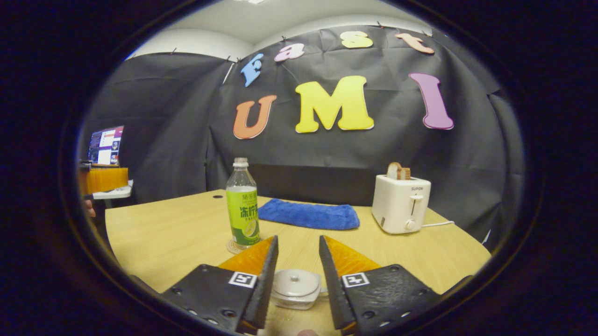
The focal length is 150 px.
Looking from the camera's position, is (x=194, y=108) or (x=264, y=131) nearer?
(x=264, y=131)

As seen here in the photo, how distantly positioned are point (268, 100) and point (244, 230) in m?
0.784

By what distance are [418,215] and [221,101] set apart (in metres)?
1.366

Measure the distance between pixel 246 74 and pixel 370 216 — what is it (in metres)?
1.306

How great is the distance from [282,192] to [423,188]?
1.923 ft

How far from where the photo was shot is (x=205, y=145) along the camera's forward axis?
37.50 inches

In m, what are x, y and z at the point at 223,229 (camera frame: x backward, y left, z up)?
(-0.343, 0.214, -0.183)

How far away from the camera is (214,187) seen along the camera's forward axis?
3.088 feet

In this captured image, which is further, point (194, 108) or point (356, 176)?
point (194, 108)

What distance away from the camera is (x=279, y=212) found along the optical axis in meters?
0.483

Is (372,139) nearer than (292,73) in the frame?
Yes

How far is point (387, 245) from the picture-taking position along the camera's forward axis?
0.267 meters

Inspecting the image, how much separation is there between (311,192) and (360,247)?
0.388 meters

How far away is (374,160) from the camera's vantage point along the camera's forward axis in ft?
1.709

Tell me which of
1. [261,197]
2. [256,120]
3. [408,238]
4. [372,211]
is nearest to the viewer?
[408,238]

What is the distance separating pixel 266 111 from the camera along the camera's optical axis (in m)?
0.753

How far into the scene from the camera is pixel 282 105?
70.7cm

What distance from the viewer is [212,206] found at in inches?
20.47

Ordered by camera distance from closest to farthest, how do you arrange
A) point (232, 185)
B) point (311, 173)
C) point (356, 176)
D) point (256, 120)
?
point (232, 185)
point (356, 176)
point (311, 173)
point (256, 120)

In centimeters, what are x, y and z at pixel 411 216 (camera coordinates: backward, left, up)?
(-28.3, -28.3, -13.0)

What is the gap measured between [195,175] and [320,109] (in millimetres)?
978

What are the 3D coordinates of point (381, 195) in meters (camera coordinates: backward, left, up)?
(-0.404, -0.252, -0.083)

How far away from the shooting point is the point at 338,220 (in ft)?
1.378
